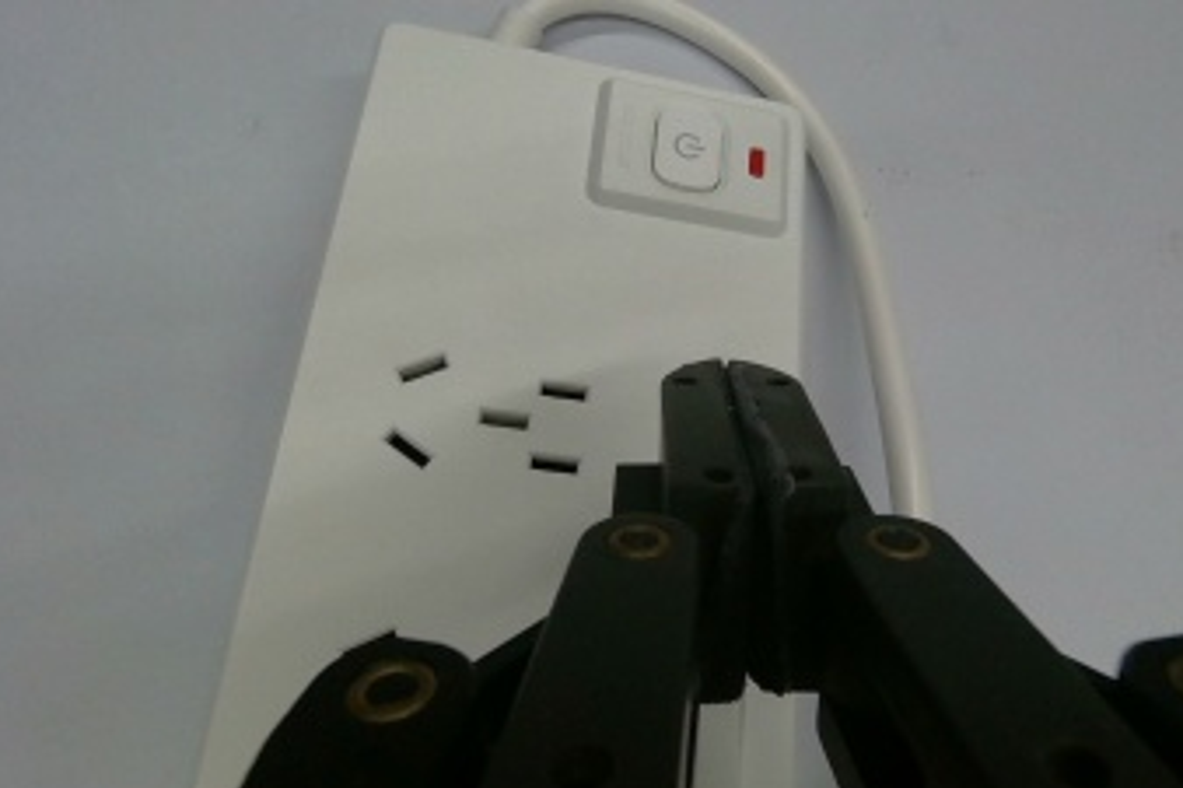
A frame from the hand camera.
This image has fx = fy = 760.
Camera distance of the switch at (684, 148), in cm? It's about 14 cm away.
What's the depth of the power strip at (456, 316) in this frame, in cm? It's about 13 cm away.
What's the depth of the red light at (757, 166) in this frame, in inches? Estimated at 6 in.
